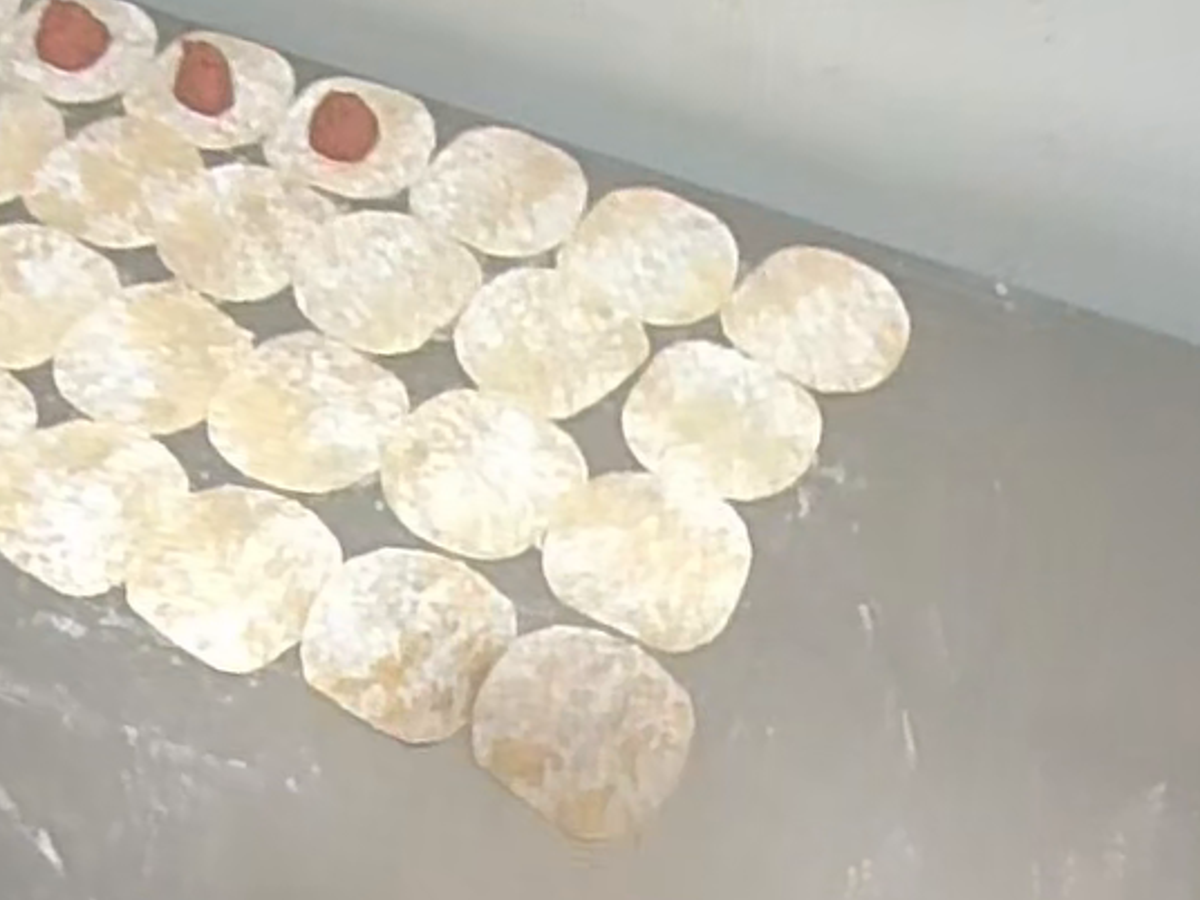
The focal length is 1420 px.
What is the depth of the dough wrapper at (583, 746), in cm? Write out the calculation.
Edges: (497, 658), (672, 793)
Physical span: about 8.4 cm
Span in pixels = sqrt((672 - 497)^2 + (793 - 658)^2) = 221 px
Depth = focal length * physical span / span in pixels = 1420 * 8.4 / 221 = 54.0 cm
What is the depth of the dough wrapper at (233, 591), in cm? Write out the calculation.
Edges: (143, 538), (299, 640)
Physical span: about 7.5 cm
Span in pixels = sqrt((299 - 143)^2 + (640 - 538)^2) = 186 px
Depth = focal length * physical span / span in pixels = 1420 * 7.5 / 186 = 57.3 cm
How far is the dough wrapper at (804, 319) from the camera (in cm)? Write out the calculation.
Edges: (743, 276), (900, 364)
Physical span: about 8.3 cm
Span in pixels = sqrt((900 - 743)^2 + (364 - 276)^2) = 180 px
Depth = focal length * physical span / span in pixels = 1420 * 8.3 / 180 = 65.5 cm
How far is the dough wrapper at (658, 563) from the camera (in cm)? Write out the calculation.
Edges: (551, 517), (737, 610)
Physical span: about 8.6 cm
Span in pixels = sqrt((737 - 551)^2 + (610 - 517)^2) = 208 px
Depth = focal length * physical span / span in pixels = 1420 * 8.6 / 208 = 58.7 cm
